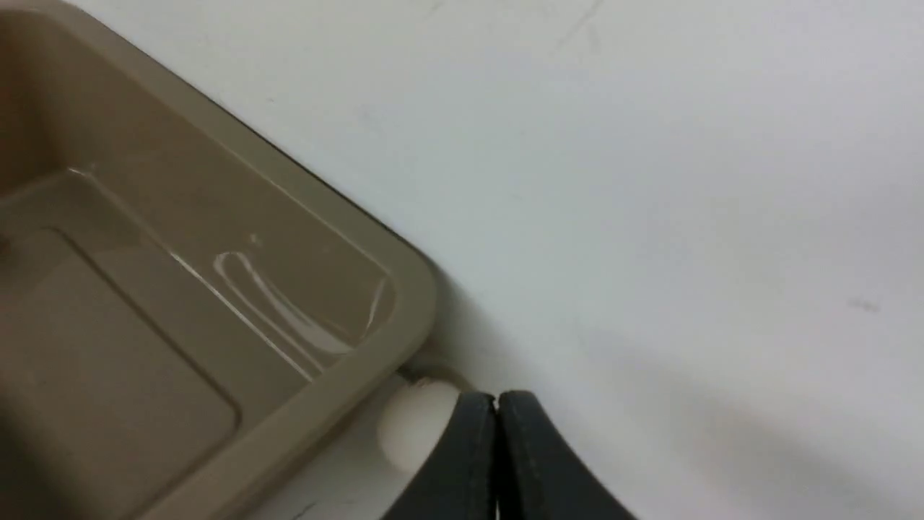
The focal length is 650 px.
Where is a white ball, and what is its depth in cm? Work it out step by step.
Location: (421, 403)
Opposite edges: (389, 462), (435, 380)
Span in pixels = √((435 - 389)² + (462 - 380)²) = 94 px
Physical span ≈ 4.1 cm
Distance from the camera = focal length · physical span / span in pixels = 650 · 4.1 / 94 = 28.4 cm
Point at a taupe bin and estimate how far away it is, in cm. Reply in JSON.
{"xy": [216, 302], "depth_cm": 32.5}
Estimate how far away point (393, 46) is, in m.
0.198
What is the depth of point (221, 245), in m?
0.320
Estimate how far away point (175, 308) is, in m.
0.321
